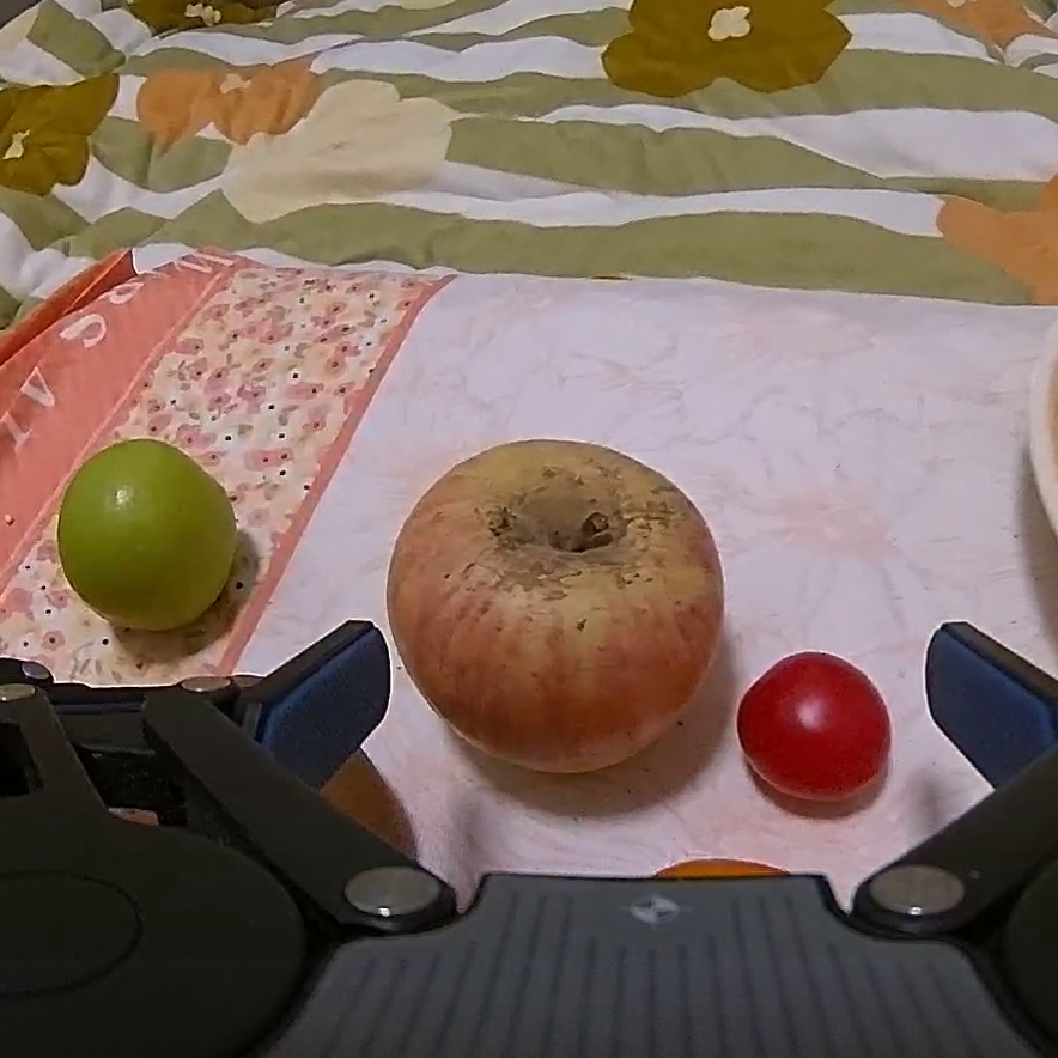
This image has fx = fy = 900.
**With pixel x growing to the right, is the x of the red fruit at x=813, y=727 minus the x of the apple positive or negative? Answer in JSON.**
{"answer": "positive"}

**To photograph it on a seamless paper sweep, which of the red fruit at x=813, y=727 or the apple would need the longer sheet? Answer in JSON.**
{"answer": "the apple"}

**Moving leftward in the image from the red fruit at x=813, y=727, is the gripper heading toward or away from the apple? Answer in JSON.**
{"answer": "toward"}

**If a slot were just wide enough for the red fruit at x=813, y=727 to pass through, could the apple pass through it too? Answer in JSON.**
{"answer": "no"}

